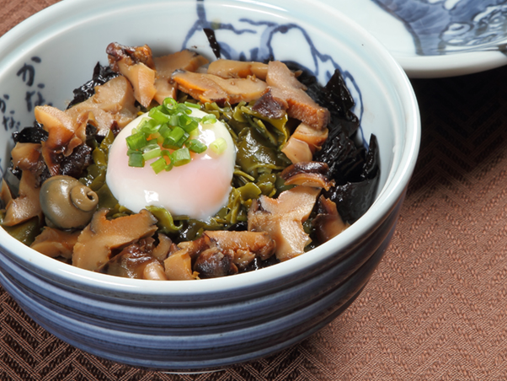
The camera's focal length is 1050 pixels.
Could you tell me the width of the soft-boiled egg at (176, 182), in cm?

4.3 cm

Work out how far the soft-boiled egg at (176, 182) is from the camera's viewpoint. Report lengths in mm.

It's 351 mm away.

